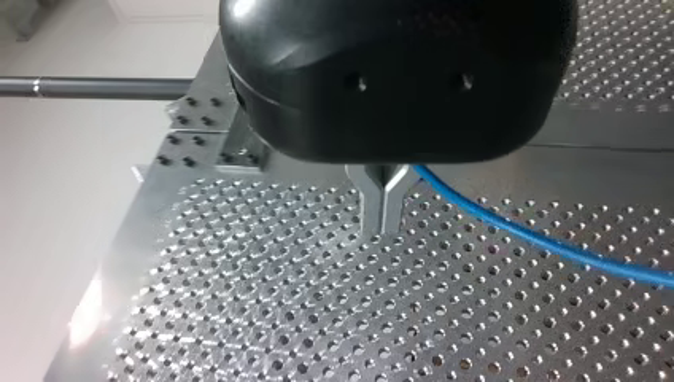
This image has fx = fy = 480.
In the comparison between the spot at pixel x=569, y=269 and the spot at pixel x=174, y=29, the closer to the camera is the spot at pixel x=569, y=269.
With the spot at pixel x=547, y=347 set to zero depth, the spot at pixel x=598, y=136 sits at 4.0 inches.
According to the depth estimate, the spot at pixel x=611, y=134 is 18.1 inches from the camera.
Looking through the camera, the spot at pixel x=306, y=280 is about 16.3 inches away.
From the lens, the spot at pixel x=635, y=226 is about 15.8 inches away.
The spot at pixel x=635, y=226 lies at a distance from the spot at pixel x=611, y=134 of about 4.1 inches.
